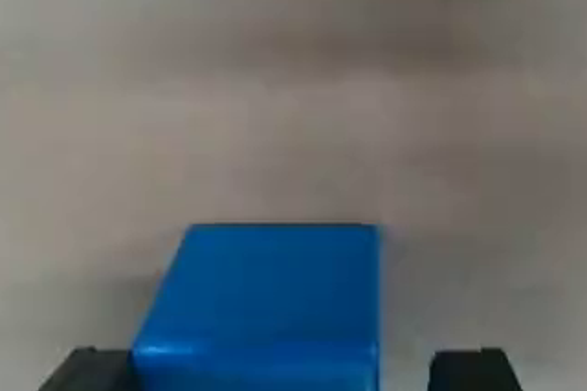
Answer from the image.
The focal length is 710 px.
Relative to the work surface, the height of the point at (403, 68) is 0.0 centimeters.
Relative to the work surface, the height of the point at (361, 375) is 5.0 centimeters.
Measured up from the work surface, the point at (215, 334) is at 4.5 centimeters.
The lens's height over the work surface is 15.8 centimeters.
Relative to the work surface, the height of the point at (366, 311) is 3.7 centimeters.
